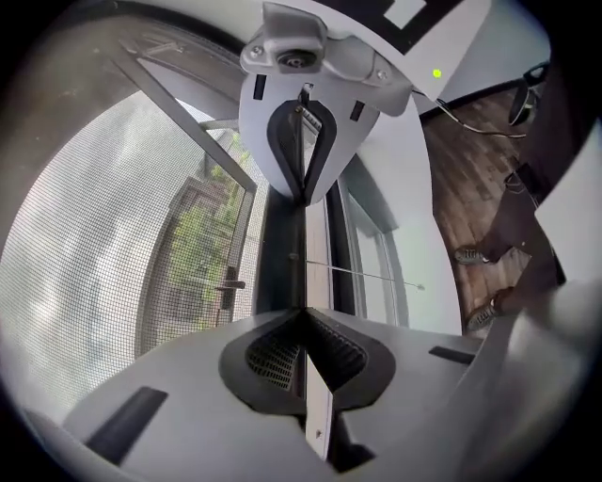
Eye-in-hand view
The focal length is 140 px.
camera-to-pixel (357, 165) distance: 0.492 m
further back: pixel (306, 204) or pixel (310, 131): pixel (310, 131)
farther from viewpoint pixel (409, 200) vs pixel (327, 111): pixel (409, 200)
